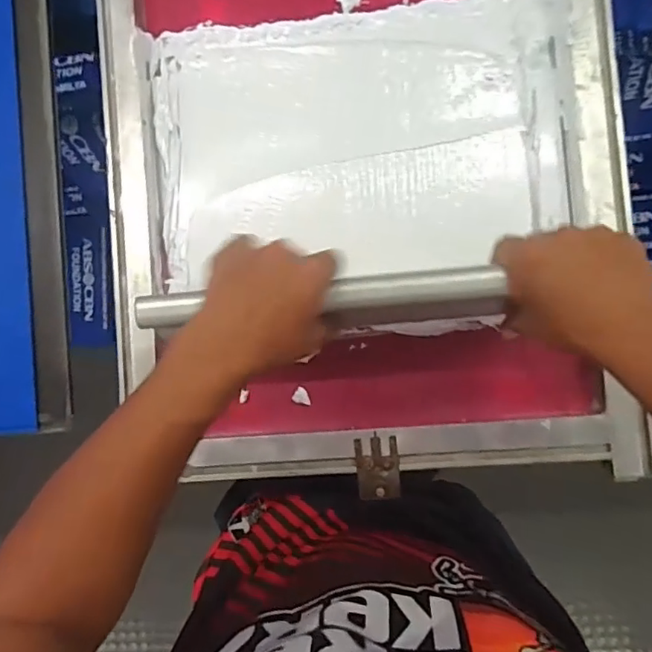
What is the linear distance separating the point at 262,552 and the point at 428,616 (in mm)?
200

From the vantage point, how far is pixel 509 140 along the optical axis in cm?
52.9

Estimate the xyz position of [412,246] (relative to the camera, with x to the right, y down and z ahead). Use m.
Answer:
(0.082, -0.078, 0.529)

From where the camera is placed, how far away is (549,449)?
0.496 metres

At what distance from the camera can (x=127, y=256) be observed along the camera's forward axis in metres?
0.528

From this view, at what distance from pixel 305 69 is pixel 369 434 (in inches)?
14.14

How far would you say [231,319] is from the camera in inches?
13.68

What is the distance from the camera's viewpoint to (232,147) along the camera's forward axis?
550 mm

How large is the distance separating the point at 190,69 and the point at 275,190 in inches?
6.00

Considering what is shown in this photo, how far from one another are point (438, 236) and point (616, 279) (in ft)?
0.696

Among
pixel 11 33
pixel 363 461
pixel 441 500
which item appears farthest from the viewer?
pixel 441 500

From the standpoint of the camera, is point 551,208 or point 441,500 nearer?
point 551,208

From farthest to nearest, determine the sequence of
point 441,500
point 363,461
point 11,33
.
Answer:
point 441,500, point 11,33, point 363,461

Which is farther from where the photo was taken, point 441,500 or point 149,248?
point 441,500

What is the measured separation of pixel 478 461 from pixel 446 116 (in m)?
0.327

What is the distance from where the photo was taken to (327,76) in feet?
1.768

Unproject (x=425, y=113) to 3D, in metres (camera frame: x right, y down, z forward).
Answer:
(0.095, -0.206, 0.530)

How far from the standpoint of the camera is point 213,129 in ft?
1.805

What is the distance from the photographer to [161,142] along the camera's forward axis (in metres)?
0.550

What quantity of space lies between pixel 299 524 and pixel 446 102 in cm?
43.2

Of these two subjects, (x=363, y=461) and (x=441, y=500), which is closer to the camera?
(x=363, y=461)

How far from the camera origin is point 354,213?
535 mm

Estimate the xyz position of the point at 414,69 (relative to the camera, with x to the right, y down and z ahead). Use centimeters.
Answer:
(8.4, -24.9, 52.9)
